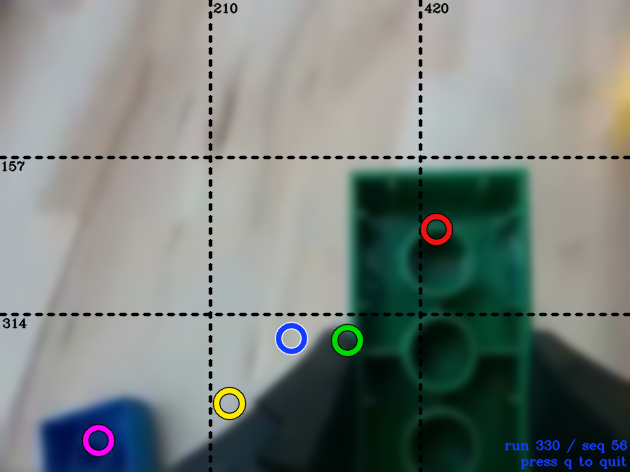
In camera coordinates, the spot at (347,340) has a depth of 9.7 cm.
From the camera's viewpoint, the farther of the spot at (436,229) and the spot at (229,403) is the spot at (229,403).
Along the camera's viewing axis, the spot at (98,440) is 20.2 cm out.
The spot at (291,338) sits 22.5 cm from the camera.
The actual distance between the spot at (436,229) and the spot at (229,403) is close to 14.3 cm.
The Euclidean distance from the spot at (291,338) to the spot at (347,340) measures 13.1 cm.
